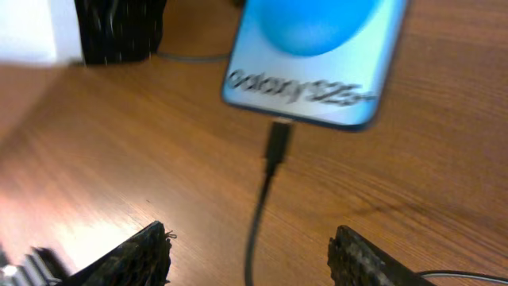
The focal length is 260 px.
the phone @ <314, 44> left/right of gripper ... Right
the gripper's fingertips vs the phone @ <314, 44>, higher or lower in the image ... Lower
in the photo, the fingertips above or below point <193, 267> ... Above
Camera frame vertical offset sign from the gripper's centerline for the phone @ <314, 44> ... Up
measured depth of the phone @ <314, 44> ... 4.4 in
